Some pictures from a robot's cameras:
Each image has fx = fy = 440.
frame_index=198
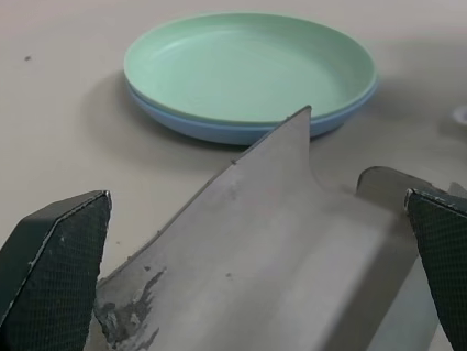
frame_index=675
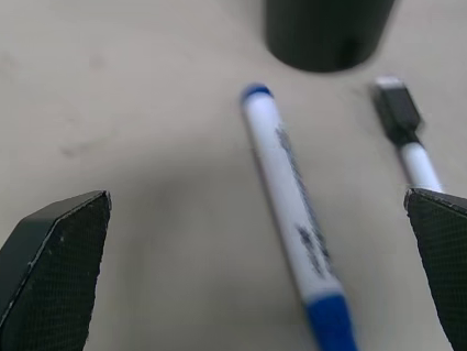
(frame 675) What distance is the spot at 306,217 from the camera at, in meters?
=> 0.148 metres or so.
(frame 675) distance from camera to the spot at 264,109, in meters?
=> Around 0.174 metres.
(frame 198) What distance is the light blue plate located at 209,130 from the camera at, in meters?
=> 0.276 metres.
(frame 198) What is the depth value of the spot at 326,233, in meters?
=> About 0.229 metres.
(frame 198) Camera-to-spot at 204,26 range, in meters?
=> Approximately 0.425 metres.
